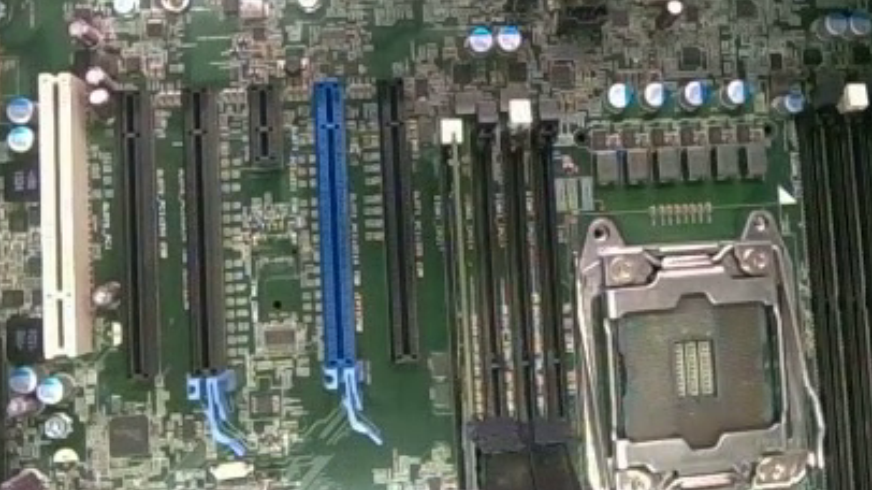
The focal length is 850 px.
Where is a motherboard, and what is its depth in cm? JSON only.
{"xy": [312, 222], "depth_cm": 27.5}
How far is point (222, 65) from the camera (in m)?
0.276
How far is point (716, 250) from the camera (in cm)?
28.6
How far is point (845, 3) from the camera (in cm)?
30.3
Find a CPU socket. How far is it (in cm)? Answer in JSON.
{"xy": [699, 396], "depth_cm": 28.2}
